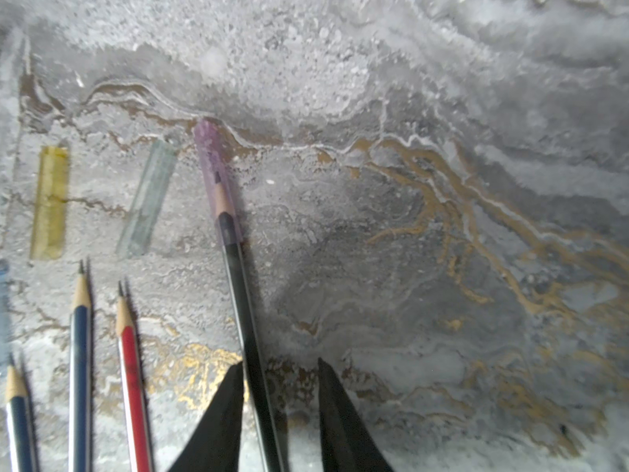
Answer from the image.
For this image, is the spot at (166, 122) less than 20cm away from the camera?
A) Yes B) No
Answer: A
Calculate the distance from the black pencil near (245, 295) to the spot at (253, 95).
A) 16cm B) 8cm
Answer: B
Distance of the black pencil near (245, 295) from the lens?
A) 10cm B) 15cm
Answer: A
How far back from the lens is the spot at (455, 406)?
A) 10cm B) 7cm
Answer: A
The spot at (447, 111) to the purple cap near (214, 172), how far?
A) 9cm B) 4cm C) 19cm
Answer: A
